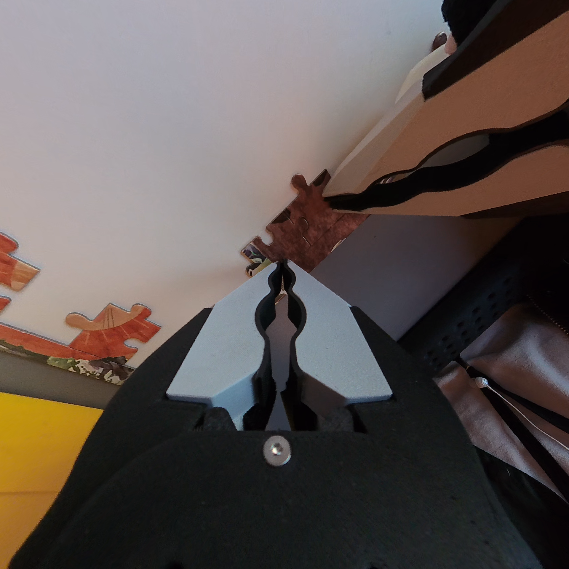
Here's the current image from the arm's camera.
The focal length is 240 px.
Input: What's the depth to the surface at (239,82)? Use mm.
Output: 104 millimetres
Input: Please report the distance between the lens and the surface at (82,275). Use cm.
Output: 11.6 centimetres
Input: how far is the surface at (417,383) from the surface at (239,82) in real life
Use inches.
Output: 5.3 inches
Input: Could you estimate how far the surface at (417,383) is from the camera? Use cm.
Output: 6.7 centimetres
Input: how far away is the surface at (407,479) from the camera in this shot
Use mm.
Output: 46 millimetres
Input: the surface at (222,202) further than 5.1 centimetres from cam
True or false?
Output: true
